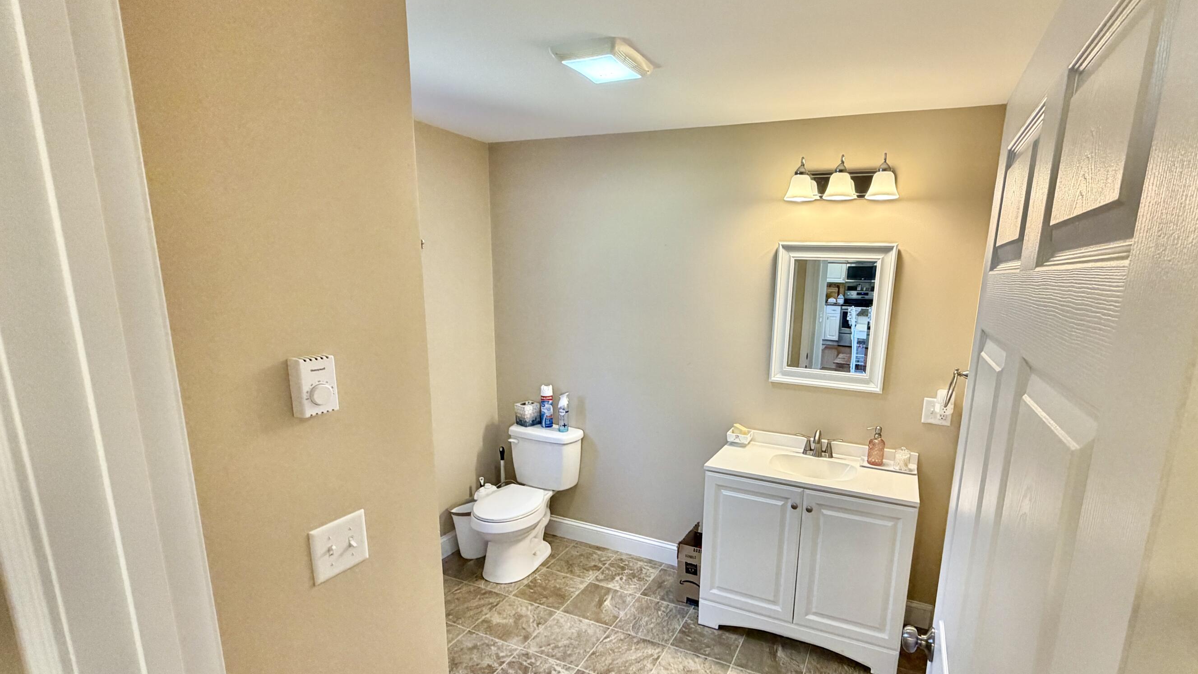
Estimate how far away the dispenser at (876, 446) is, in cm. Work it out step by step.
Opposite edges: (878, 426), (874, 466)
True size ≈ 19.3 cm
Size in pixels = √((878 - 874)² + (466 - 426)²) = 40 px
Focal length ≈ 550 px
Depth = focal length · true size / size in pixels = 550 · 19.3 / 40 = 265.4 cm
